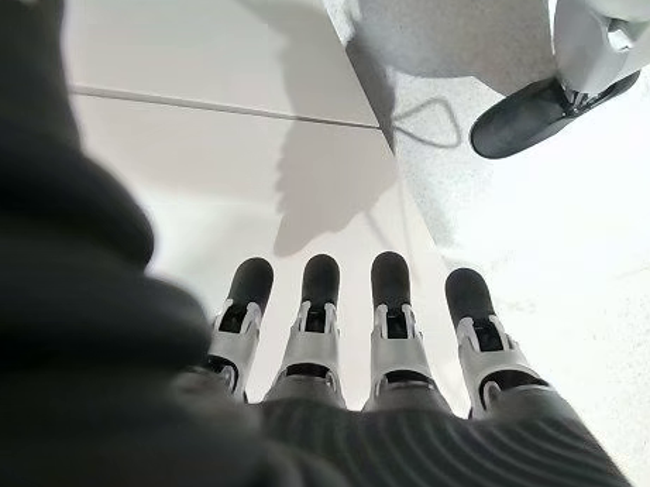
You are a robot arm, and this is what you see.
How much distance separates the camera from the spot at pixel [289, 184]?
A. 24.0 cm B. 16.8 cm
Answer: A
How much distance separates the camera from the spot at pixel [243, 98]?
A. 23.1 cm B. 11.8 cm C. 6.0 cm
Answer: A
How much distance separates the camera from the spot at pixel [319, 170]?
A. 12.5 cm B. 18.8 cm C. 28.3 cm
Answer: C
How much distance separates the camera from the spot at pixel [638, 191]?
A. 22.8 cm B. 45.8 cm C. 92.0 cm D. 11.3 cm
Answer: B
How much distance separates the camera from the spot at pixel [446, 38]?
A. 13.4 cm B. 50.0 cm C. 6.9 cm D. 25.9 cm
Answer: B
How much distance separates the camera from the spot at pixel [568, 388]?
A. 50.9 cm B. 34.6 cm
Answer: A
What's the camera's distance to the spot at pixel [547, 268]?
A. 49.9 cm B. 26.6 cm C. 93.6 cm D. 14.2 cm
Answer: A
